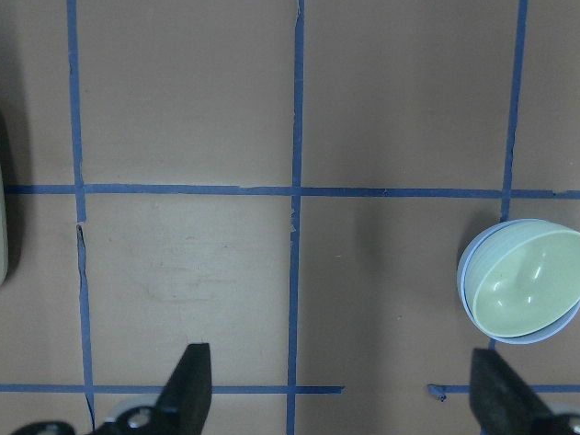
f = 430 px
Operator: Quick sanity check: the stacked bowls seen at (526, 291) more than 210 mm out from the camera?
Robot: yep
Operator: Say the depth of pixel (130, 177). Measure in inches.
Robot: 18.8 in
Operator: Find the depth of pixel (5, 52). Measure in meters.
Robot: 0.457 m
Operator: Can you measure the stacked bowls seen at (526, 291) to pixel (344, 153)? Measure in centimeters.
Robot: 26.0 cm
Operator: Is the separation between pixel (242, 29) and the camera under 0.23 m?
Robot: nope
